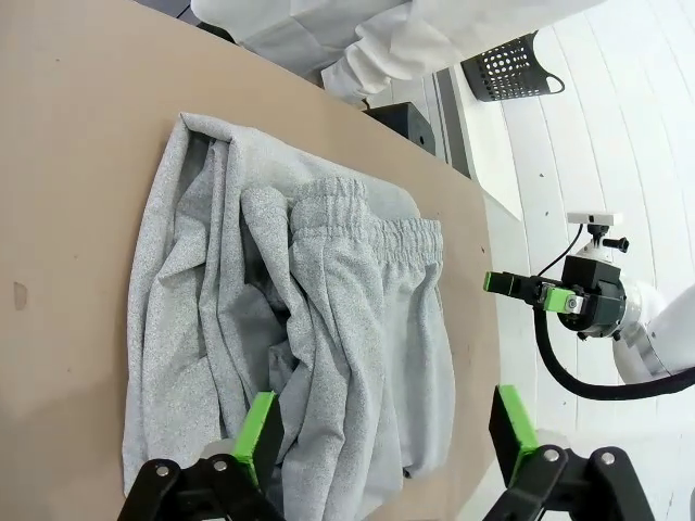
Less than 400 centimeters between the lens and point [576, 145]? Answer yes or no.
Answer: Yes.
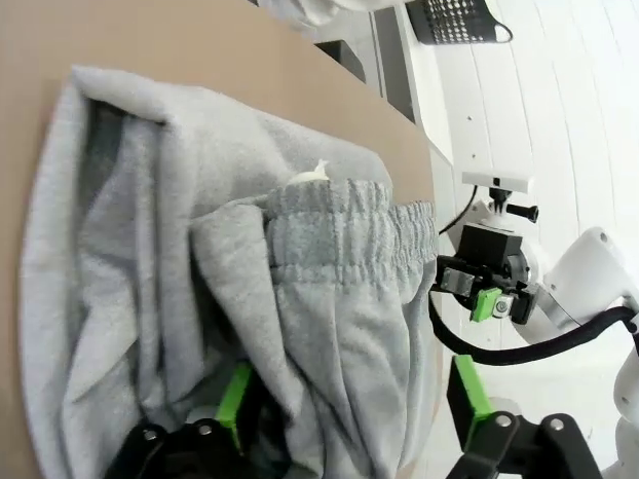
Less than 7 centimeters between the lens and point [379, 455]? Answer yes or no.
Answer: No.
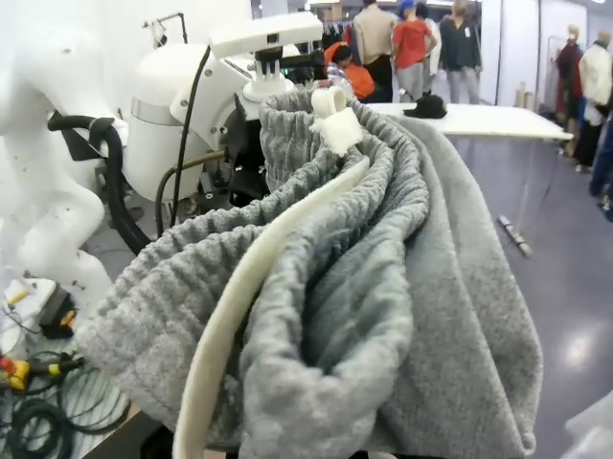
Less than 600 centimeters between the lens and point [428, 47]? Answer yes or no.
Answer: Yes.
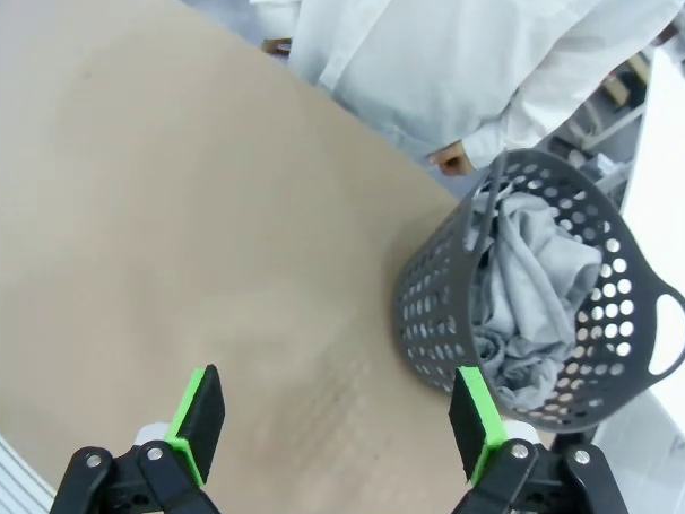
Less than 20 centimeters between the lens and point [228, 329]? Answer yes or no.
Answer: No.
